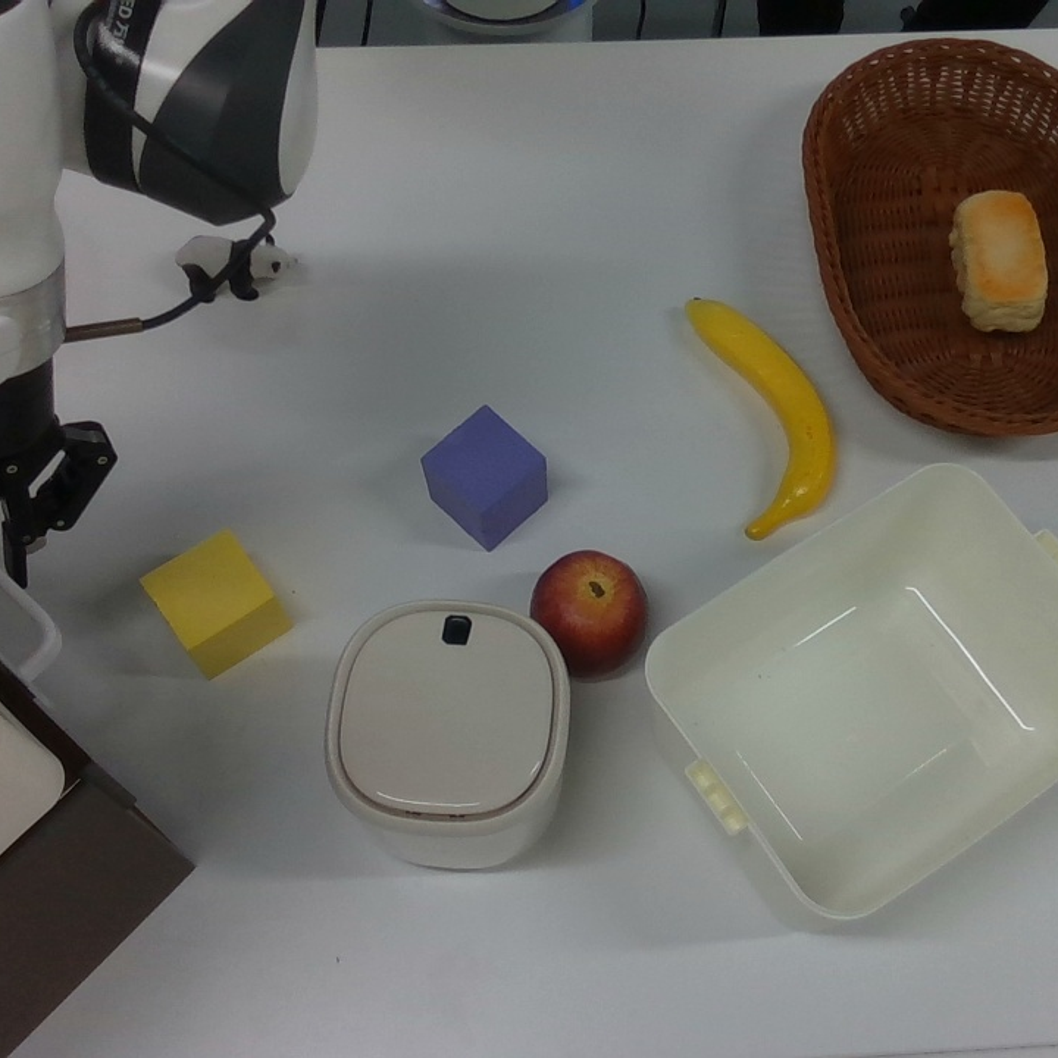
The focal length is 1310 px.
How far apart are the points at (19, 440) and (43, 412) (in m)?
0.02
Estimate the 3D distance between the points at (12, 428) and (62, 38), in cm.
18.2
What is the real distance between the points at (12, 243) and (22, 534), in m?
0.21
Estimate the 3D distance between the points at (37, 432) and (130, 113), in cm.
16.8
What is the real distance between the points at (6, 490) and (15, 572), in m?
0.08
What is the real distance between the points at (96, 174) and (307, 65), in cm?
11.2
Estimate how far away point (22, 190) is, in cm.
53.8
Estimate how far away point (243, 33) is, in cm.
58.2
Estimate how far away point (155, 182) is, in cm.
60.1
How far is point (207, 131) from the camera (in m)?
0.58
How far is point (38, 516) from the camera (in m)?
0.72
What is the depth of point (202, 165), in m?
0.59
